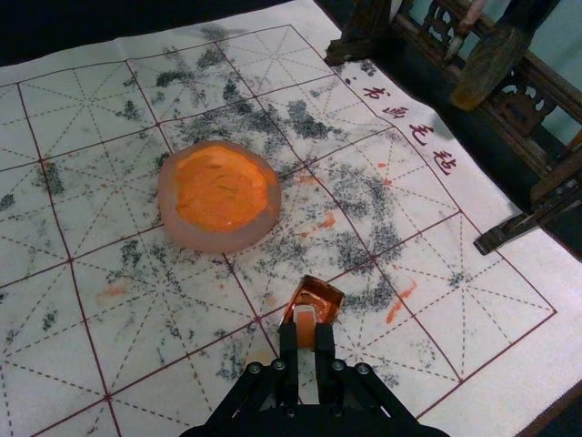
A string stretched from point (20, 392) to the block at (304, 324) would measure 178 mm.
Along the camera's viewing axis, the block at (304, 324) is 158 mm out.
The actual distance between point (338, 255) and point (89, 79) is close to 291 mm.
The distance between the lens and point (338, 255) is 272 mm.
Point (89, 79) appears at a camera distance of 343 mm.
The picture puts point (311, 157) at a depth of 320 mm.
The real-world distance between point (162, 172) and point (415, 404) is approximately 243 mm.
